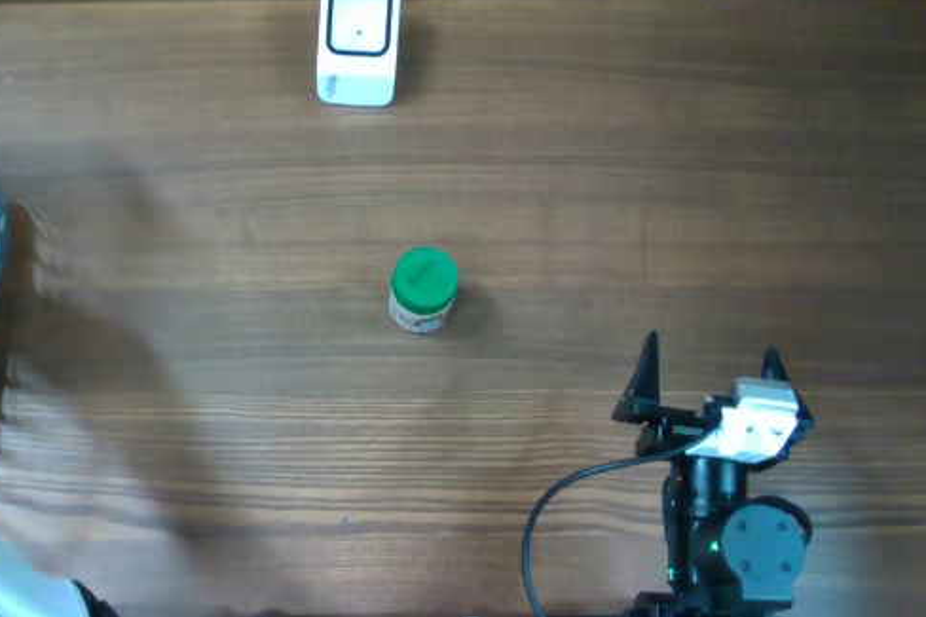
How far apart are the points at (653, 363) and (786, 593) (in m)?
0.206
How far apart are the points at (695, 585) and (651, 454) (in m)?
0.120
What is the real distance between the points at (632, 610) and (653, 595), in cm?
2.1
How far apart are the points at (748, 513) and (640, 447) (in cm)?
13.3
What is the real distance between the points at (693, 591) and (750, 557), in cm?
10.3
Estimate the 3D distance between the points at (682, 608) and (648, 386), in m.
0.171
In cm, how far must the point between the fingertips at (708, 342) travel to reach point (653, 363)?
6.2
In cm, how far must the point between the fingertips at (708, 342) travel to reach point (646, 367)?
7.1
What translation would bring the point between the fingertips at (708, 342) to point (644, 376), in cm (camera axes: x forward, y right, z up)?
-3.3, -6.7, -2.7
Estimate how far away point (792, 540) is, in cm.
58.6
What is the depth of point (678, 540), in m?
0.671
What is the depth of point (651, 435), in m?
0.688
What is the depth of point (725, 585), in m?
0.599
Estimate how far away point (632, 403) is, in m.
0.690
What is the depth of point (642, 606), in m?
0.722
